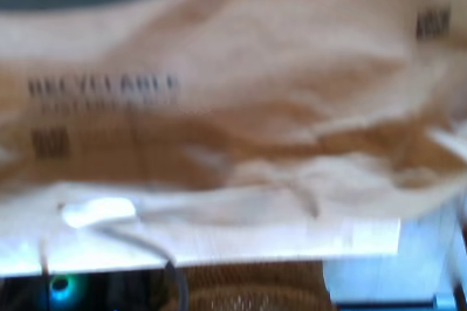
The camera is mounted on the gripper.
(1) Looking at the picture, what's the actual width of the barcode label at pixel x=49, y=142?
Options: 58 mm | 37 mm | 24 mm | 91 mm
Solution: 24 mm
